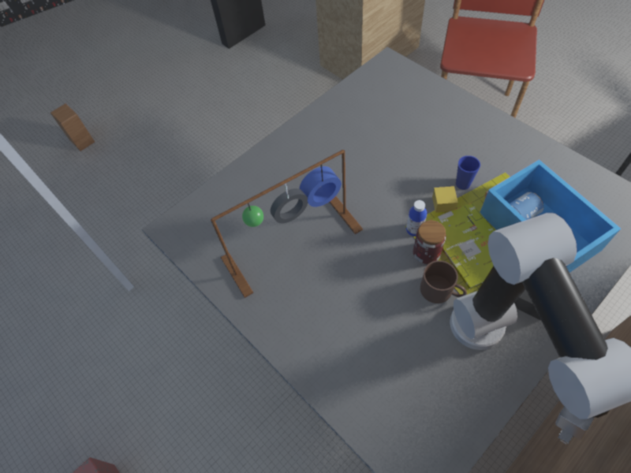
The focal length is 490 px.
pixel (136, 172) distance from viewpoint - 2.73m
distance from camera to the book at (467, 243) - 1.46m
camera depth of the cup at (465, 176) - 1.52m
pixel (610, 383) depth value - 0.83m
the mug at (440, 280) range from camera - 1.42m
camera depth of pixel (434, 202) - 1.54m
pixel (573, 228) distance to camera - 1.47m
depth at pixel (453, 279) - 1.37m
